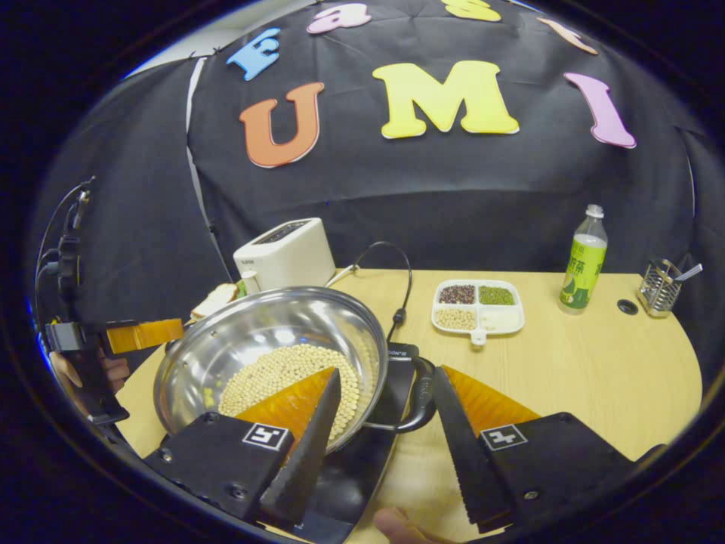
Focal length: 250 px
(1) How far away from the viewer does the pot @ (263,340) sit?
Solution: roughly 30 centimetres
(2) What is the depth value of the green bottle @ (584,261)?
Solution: roughly 26 centimetres
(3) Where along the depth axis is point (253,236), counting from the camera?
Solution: roughly 79 centimetres
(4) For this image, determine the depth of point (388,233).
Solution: roughly 66 centimetres
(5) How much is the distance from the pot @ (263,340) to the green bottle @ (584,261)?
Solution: roughly 50 centimetres
